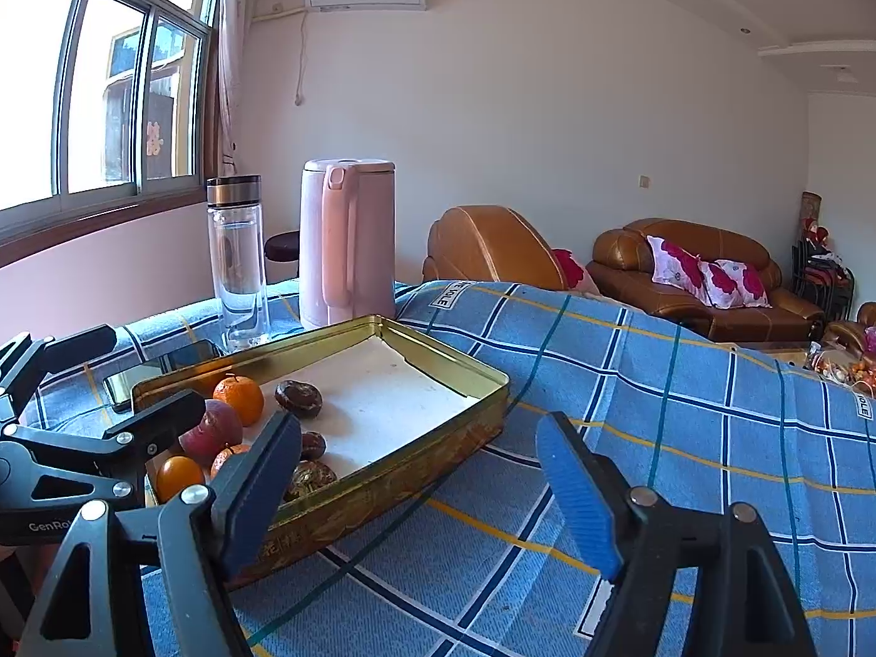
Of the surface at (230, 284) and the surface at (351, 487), the surface at (230, 284) is higher.
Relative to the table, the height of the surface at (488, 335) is 20 millimetres.
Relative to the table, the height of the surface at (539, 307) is 51 millimetres.
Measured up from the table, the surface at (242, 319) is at 47 millimetres.
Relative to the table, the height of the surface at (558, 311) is 51 millimetres.
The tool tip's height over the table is 132 millimetres.
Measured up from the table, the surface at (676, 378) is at 30 millimetres.
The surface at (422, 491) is 0 millimetres above the table.
